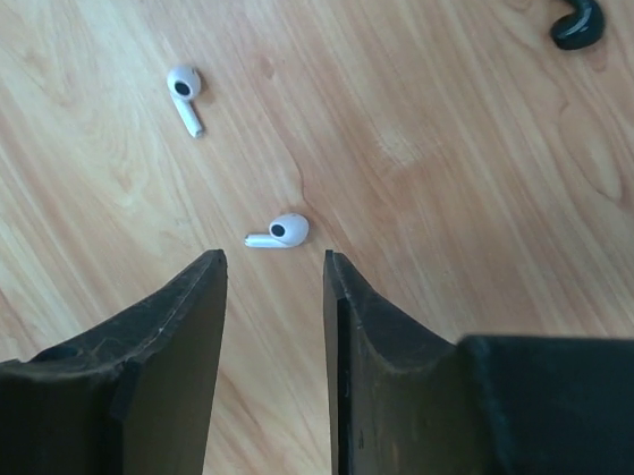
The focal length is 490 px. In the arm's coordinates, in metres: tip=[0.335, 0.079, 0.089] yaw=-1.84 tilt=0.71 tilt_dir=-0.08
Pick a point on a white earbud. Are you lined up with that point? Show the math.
White earbud: pixel (287, 235)
Going straight down, the gripper lands at: (302, 216)
Offset right in the image ~ -0.006 m
Offset up in the image ~ -0.007 m
Image right, in the arm's axes = (cos(yaw), sin(yaw)) = (cos(-1.84), sin(-1.84)) = (-0.266, -0.964)
Image up, in the arm's axes = (-sin(yaw), cos(yaw)) = (0.964, -0.266)
Move = offset right * image right + offset up * image up = -0.006 * (-0.266, -0.964) + (-0.007) * (0.964, -0.266) = (-0.005, 0.008) m
New position = tip + move = (0.335, 0.079) + (-0.005, 0.008) = (0.330, 0.087) m
Distance to move = sqrt((-0.005)**2 + 0.008**2) = 0.009 m
Lined up (within 0.02 m)? 0.009 < 0.02, so yes
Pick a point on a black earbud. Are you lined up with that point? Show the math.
Black earbud: pixel (577, 27)
Going straight down, the gripper lands at: (302, 216)
Offset right in the image ~ 0.104 m
Offset up in the image ~ 0.077 m
Image right, in the arm's axes = (cos(yaw), sin(yaw)) = (cos(-1.84), sin(-1.84)) = (-0.266, -0.964)
Image up, in the arm's axes = (-sin(yaw), cos(yaw)) = (0.964, -0.266)
Move = offset right * image right + offset up * image up = 0.104 * (-0.266, -0.964) + 0.077 * (0.964, -0.266) = (0.047, -0.121) m
New position = tip + move = (0.335, 0.079) + (0.047, -0.121) = (0.382, -0.042) m
Distance to move = sqrt(0.047**2 + (-0.121)**2) = 0.130 m
Lined up (within 0.02 m)? 0.130 >= 0.02, so no
